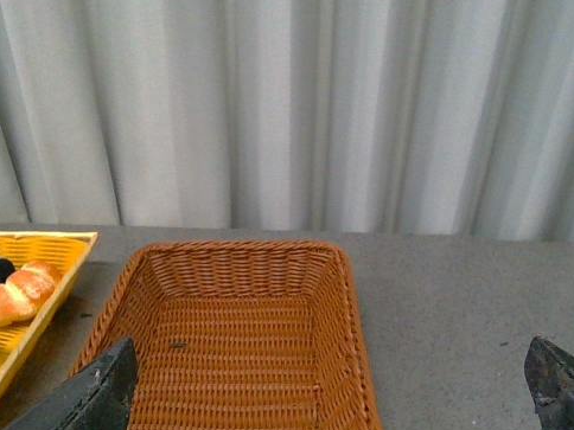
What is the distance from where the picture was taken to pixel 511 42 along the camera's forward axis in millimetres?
616

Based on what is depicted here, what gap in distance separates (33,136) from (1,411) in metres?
0.38

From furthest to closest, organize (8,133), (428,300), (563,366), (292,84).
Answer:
(8,133) > (292,84) > (428,300) > (563,366)

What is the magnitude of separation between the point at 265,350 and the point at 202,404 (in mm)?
87

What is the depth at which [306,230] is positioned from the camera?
738 mm

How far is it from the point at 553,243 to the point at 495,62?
288 millimetres

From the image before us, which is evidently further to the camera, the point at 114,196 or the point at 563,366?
the point at 114,196

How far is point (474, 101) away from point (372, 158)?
150 millimetres

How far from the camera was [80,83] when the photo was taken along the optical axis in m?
0.62

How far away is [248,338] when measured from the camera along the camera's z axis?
48.4 centimetres

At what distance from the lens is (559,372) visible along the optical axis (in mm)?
88

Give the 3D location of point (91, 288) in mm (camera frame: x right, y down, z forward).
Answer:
(-244, 92, 583)

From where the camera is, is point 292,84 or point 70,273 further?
point 292,84

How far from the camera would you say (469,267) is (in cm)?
64.2

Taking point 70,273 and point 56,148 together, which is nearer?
point 70,273

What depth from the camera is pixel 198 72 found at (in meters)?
0.62

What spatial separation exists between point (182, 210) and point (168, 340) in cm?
27.2

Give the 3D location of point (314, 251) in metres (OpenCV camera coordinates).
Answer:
(0.032, 0.043, 0.543)

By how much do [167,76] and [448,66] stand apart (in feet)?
1.19

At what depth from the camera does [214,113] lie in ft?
2.12

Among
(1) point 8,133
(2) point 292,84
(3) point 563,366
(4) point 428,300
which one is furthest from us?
(1) point 8,133

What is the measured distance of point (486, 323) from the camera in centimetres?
53.1

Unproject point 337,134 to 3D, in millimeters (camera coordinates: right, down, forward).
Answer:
(72, -115, 689)
